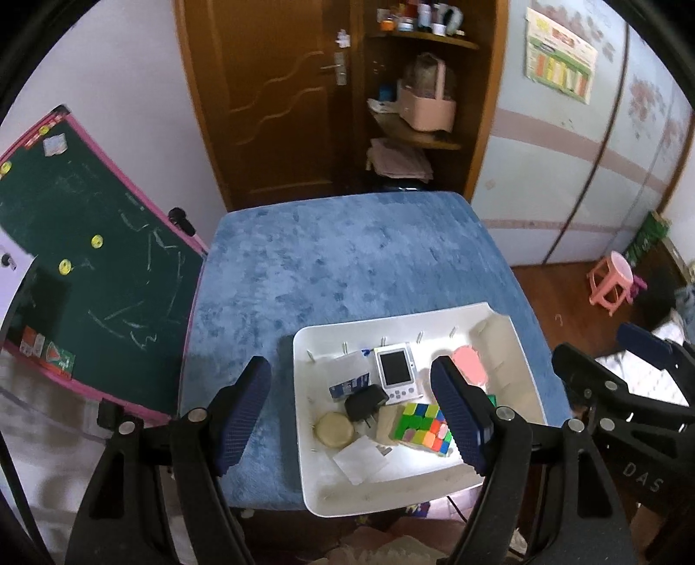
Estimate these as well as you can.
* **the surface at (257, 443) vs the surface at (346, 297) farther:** the surface at (346, 297)
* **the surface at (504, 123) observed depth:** 65.9 cm
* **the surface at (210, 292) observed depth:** 46.8 cm
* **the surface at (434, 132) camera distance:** 84.6 cm
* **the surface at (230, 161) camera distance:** 127.5 cm
